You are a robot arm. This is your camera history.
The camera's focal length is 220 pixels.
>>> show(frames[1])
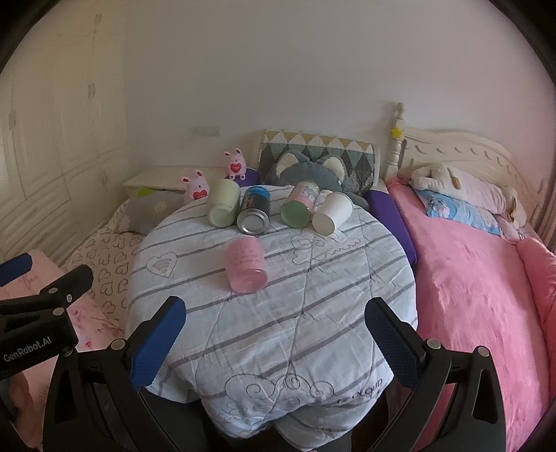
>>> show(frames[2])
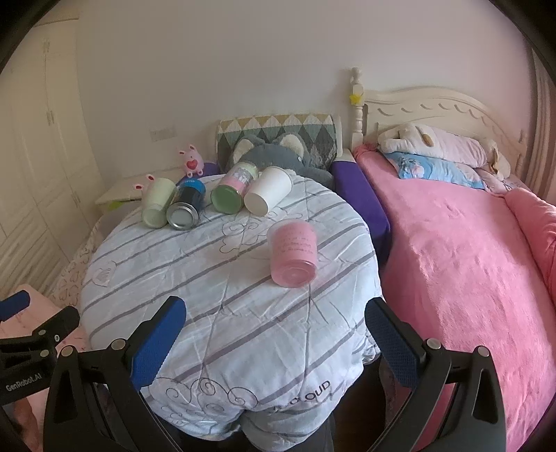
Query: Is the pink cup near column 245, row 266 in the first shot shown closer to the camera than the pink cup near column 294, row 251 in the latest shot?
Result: no
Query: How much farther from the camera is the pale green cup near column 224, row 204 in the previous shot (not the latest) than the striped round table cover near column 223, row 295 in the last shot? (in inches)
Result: 7
